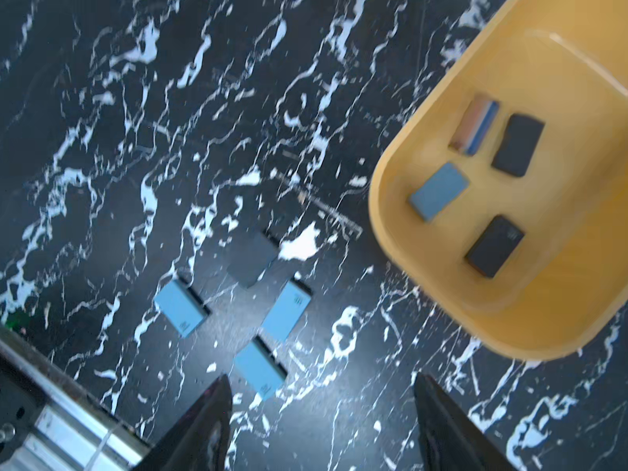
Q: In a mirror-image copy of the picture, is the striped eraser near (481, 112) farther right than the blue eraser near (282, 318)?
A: no
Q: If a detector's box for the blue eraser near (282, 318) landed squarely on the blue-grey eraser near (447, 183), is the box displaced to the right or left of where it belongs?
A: right
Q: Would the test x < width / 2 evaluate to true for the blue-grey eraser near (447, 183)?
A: no
